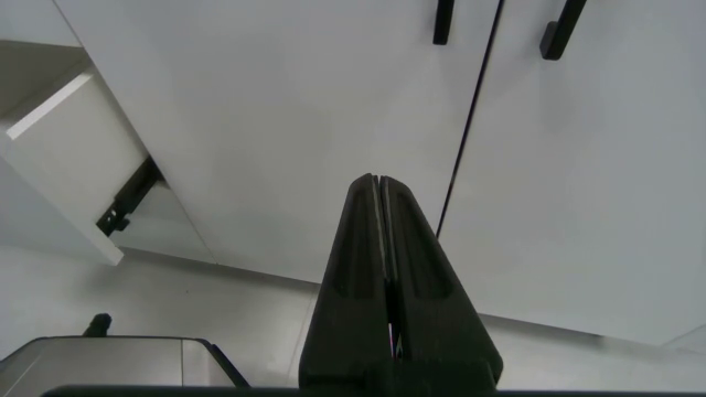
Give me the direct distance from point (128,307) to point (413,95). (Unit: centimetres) roughly 75.0 centimetres
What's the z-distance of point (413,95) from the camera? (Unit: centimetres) roughly 34.6 centimetres
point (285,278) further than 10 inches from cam yes
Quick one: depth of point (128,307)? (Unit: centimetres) roughly 75.7 centimetres
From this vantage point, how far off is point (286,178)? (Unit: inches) roughly 18.5 inches
